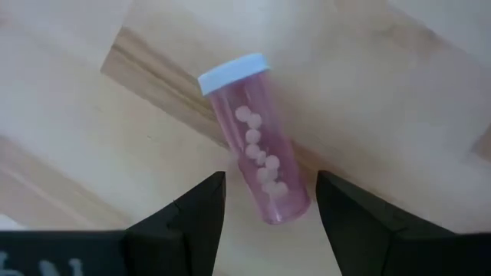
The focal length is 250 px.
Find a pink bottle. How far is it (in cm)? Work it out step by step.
Location: (234, 83)
Edge pixels: (229, 61), (280, 222)
Size in the image = sqrt((280 - 229)**2 + (222 - 61)**2) = 169 px
Physical size ~ 6.8 cm
Depth = focal length * physical size / size in the image = 250 * 6.8 / 169 = 10.1 cm
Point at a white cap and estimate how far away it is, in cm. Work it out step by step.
Location: (249, 64)
Edge pixels: (200, 85), (264, 58)
Size in the image = sqrt((264 - 200)**2 + (85 - 58)**2) = 69 px
Physical size ~ 2.6 cm
Depth = focal length * physical size / size in the image = 250 * 2.6 / 69 = 9.4 cm
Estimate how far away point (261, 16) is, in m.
0.105
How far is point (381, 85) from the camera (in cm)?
10.6
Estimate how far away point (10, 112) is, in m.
0.118
